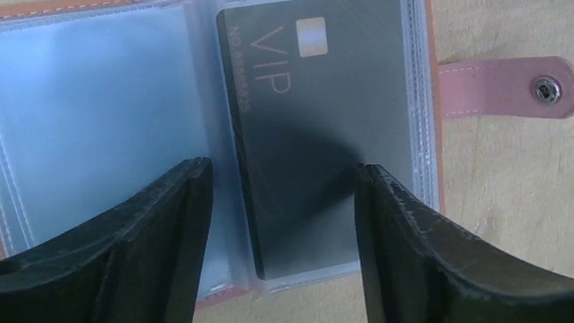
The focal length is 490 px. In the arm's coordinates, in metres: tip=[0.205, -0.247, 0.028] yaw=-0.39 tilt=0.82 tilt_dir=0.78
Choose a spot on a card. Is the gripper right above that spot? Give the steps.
Card: pixel (321, 111)
Going straight down, the gripper lands at: (282, 172)
Gap right in the image ≈ 0.011 m
Gap up in the image ≈ 0.018 m
Image right, in the arm's axes = (cos(yaw), sin(yaw)) = (cos(-0.39), sin(-0.39)) = (0.925, -0.380)
Image up, in the arm's axes = (-sin(yaw), cos(yaw)) = (0.380, 0.925)
Move = gap right × image right + gap up × image up = 0.011 × (0.925, -0.380) + 0.018 × (0.380, 0.925) = (0.017, 0.012) m
Target = tip + move = (0.205, -0.247) + (0.017, 0.012) = (0.222, -0.235) m
Distance to move = √(0.017² + 0.012²) = 0.021 m
Lined up (within 0.02 m)? 0.021 ≥ 0.02, so no
